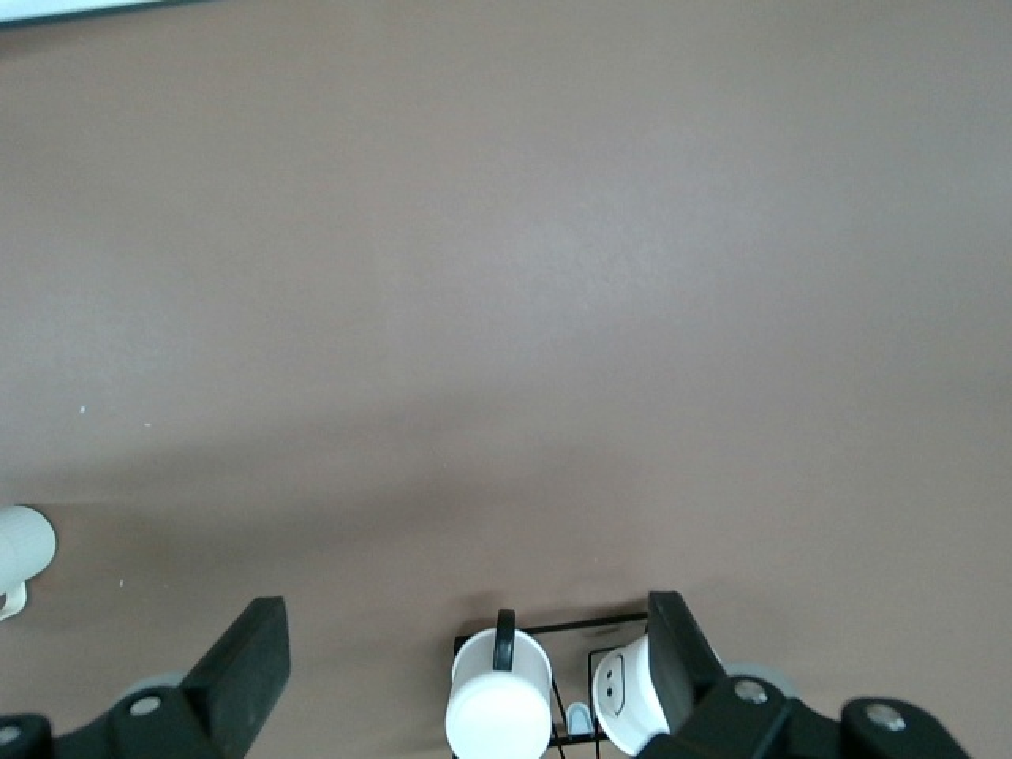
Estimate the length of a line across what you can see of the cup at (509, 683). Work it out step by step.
Real span ≈ 8.5 cm
Edge pixels: (453, 683), (551, 683)
Span in pixels = 551 − 453 = 98 px
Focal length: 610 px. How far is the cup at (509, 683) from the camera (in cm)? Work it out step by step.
Distance = focal length × real span / span in pixels = 610 × 8.5 / 98 = 52.9 cm
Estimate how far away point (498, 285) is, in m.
0.606
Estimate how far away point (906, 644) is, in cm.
64.7
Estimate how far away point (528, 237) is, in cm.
60.2
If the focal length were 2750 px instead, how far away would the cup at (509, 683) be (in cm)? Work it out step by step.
Distance = focal length × real span / span in pixels = 2750 × 8.5 / 98 = 238.5 cm
